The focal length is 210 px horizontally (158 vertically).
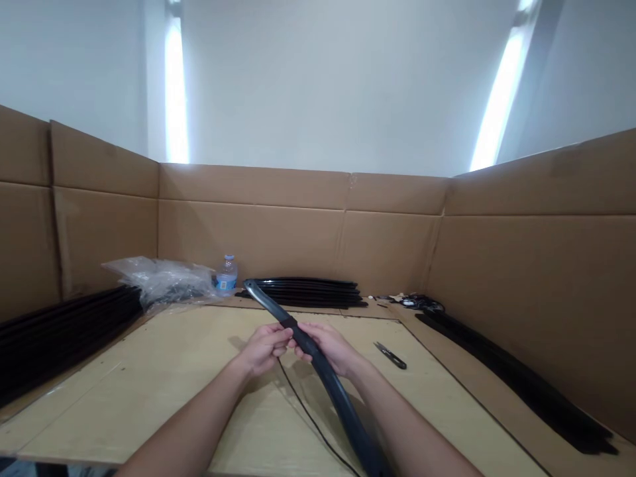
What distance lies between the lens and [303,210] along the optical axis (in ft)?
2.575

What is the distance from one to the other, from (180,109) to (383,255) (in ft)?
3.914

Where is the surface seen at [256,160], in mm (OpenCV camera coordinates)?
(-208, -348, 676)

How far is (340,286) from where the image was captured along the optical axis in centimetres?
81.0

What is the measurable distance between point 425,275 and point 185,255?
3.157 feet

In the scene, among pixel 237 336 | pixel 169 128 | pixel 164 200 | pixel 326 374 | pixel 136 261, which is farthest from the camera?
pixel 169 128

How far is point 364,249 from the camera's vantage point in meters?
0.849

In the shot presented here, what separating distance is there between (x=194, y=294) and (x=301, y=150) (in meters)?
0.715

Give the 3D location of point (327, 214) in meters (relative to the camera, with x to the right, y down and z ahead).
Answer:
(0.033, -0.118, 0.800)

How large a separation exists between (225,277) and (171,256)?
28.7 centimetres

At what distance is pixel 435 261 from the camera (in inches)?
34.21

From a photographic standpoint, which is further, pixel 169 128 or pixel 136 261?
pixel 169 128

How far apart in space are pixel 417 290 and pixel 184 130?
1349mm

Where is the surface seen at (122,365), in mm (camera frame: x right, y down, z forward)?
(-378, 329, 354)

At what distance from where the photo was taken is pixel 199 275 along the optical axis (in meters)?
0.678

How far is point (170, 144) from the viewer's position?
831 mm

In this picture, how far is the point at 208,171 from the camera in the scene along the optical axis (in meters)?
0.714

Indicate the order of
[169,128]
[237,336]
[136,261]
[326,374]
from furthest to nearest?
1. [169,128]
2. [136,261]
3. [237,336]
4. [326,374]

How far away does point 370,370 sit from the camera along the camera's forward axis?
329 mm

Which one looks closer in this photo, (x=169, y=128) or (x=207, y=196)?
(x=207, y=196)

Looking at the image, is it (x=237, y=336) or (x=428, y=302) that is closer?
(x=237, y=336)

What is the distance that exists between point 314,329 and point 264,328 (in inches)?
4.06

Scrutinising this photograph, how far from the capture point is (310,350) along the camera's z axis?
356mm
